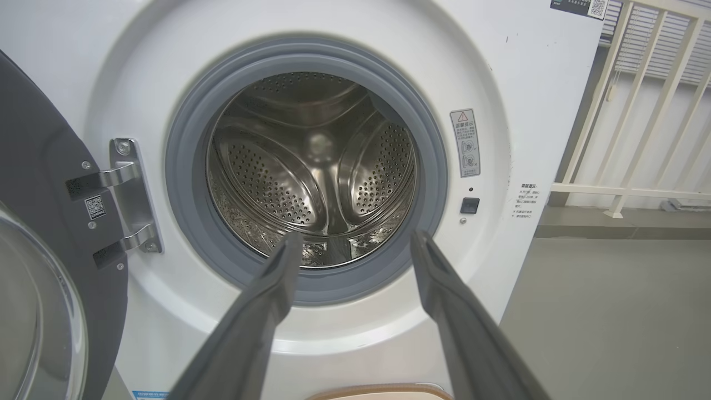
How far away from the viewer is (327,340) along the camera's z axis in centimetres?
43.2

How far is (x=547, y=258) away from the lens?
1.215 metres

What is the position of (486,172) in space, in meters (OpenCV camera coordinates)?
(0.165, -0.054, 0.347)

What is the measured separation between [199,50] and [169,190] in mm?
159

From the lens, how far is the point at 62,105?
0.816 feet

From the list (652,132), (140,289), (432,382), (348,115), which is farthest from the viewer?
(652,132)

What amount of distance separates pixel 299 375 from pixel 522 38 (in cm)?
54.4

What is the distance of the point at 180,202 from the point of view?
0.319 meters

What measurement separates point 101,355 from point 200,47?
33.5 cm

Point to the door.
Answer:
(50,211)

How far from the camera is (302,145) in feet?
2.206

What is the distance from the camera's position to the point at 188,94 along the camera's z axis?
27.6 cm

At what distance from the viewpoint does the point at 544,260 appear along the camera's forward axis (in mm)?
1196

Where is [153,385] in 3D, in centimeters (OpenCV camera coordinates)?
(-33.1, 27.7, 41.7)

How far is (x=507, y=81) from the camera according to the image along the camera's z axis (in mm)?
286

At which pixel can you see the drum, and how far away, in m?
[316, 167], 0.698 m

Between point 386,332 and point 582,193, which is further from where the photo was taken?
point 582,193

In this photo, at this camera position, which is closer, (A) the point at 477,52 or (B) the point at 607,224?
(A) the point at 477,52

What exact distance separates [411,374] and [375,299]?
171mm
